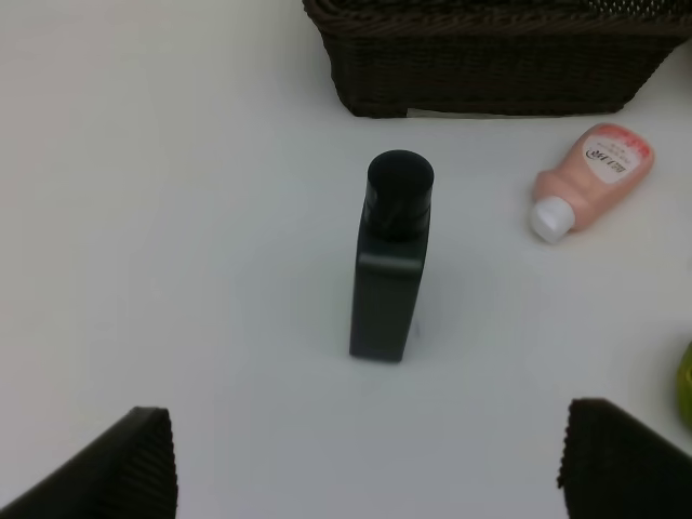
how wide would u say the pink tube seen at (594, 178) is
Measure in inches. Approx. 1.9 in
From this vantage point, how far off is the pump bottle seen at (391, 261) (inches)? Approx. 12.5 in
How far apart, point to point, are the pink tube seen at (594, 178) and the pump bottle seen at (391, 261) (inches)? Approx. 8.6 in
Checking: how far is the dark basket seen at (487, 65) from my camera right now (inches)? Approx. 19.0 in
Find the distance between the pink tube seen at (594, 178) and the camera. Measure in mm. Approx. 462 mm
